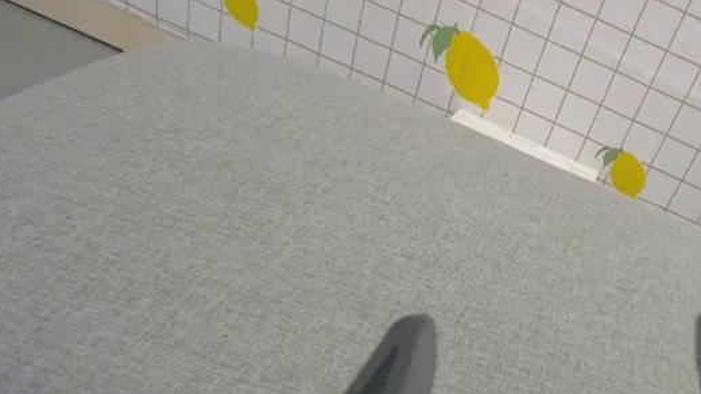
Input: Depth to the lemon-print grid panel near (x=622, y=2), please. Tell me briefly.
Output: It's roughly 78.3 cm from the lens.
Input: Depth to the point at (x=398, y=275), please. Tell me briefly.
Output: It's roughly 27.8 cm from the lens.
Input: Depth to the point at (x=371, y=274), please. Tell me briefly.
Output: It's roughly 27.6 cm from the lens.
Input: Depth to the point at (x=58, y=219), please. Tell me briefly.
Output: It's roughly 28.1 cm from the lens.
